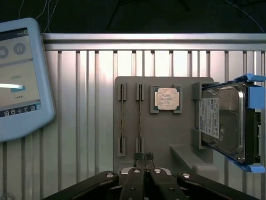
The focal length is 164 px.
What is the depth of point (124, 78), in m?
0.342
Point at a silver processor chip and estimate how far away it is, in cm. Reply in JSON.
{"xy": [167, 99], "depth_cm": 32.7}
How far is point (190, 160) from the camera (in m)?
0.244
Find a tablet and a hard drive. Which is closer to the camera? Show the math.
Tablet: pixel (20, 75), depth ≈ 31.6 cm
Hard drive: pixel (222, 120), depth ≈ 23.5 cm
Depths: 23.5 < 31.6
Closer to the camera: hard drive
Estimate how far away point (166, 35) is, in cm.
34.8
